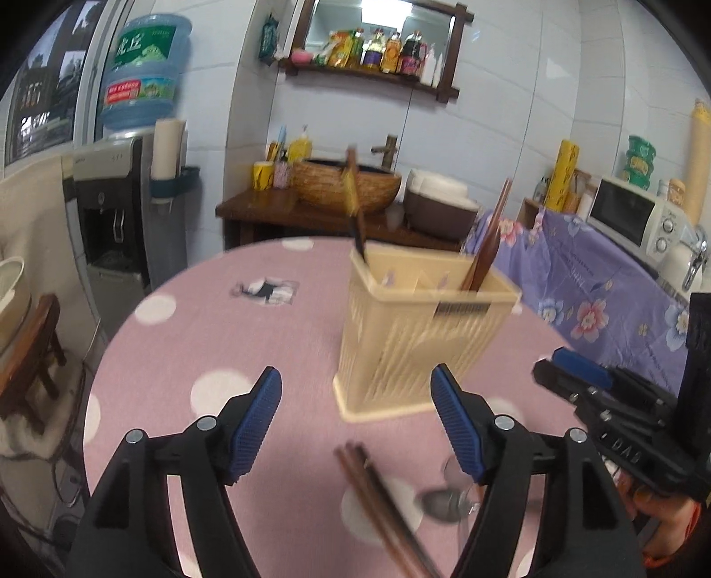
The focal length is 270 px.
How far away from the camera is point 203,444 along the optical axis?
6.1 cm

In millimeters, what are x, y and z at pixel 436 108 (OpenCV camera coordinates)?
(351, -830, 943)

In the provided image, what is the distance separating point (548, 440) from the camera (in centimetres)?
6.5

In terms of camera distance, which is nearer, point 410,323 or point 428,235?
point 410,323

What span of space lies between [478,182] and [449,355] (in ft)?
3.912

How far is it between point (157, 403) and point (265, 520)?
6.25 inches

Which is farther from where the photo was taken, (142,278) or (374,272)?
(142,278)

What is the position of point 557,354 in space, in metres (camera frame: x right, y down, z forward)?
(0.161, 0.045, 0.172)

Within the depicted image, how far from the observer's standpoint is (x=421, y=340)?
20.0cm

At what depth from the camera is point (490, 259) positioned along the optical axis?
239mm

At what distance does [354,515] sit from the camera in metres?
0.171

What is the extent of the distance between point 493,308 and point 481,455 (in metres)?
0.161

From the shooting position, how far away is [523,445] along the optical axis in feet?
0.198

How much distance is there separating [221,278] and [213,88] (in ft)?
2.257

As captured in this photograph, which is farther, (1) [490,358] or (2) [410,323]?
(1) [490,358]

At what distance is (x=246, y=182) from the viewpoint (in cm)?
94.1

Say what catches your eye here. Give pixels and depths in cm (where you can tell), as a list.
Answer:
- water dispenser (111, 209)
- wooden counter (285, 209): 79.6 cm
- cream slotted utensil holder (418, 329): 19.2 cm
- microwave (631, 214)
- metal spoon (445, 503): 18.5 cm

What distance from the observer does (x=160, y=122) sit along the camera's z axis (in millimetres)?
451
